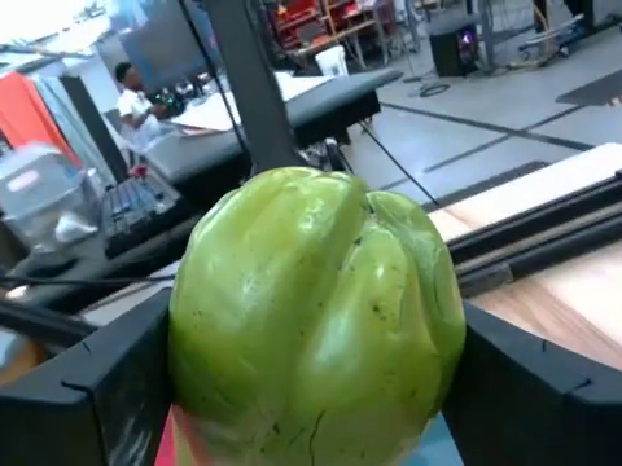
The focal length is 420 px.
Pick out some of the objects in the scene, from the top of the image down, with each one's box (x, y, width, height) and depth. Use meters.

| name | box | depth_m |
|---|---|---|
| black monitor | [111, 0, 111, 92] | 0.988 |
| black computer tower | [429, 22, 49, 56] | 4.279 |
| black floor mat | [437, 161, 112, 47] | 2.283 |

